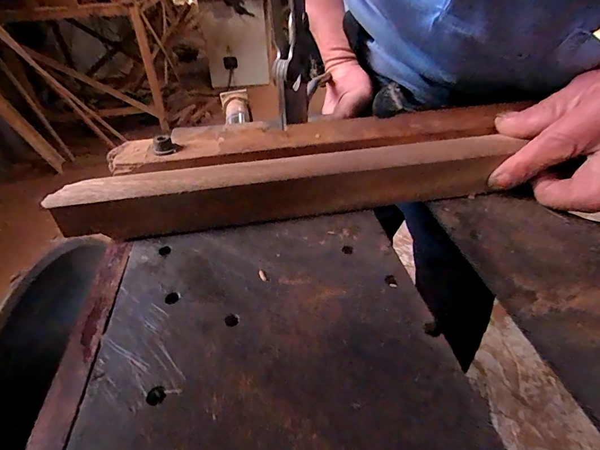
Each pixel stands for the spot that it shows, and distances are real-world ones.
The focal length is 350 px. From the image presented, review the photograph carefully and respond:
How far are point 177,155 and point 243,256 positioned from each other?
0.083m

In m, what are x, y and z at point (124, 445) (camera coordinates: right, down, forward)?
(-0.066, 0.083, 0.131)

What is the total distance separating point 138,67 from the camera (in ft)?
7.938

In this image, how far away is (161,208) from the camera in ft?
0.703

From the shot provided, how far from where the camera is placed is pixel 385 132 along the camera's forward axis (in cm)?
24.8

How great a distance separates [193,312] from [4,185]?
2491 mm

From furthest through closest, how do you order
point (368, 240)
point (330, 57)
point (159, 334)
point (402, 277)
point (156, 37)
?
point (156, 37)
point (330, 57)
point (368, 240)
point (402, 277)
point (159, 334)

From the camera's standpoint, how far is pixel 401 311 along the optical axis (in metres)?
0.172

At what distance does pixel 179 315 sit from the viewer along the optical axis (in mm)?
178

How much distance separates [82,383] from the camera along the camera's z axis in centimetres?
15.2

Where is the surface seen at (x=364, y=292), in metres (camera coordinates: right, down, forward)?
(0.034, 0.036, 0.184)

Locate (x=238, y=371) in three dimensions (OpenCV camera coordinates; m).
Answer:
(-0.027, 0.064, 0.151)

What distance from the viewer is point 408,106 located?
34.5 centimetres

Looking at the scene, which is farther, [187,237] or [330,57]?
[330,57]

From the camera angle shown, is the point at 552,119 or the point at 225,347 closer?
the point at 225,347

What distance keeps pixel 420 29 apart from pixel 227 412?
0.897ft

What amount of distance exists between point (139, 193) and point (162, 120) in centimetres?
240.1

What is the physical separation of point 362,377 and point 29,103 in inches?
112.43

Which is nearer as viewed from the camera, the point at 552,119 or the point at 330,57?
the point at 552,119

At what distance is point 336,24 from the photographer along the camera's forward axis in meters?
0.386

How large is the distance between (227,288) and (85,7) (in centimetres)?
234.1

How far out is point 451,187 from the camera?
9.70 inches

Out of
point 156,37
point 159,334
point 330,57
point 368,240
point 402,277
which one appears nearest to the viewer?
point 159,334
